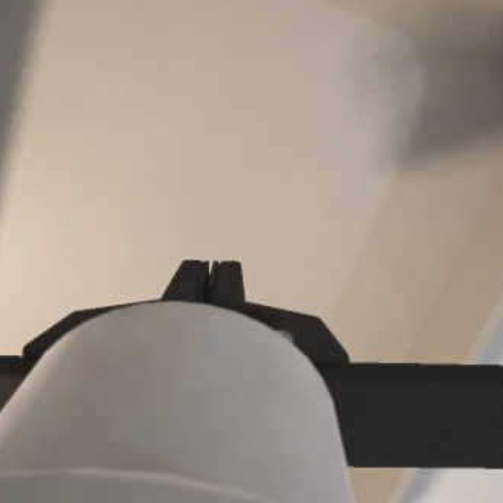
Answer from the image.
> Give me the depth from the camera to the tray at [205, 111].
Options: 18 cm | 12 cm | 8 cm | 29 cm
18 cm
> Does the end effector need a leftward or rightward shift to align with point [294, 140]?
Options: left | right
right
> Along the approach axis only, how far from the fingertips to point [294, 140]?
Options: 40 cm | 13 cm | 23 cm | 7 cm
7 cm
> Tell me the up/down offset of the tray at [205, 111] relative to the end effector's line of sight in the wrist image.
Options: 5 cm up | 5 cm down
5 cm up
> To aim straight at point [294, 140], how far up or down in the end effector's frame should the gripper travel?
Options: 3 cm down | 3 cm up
3 cm up
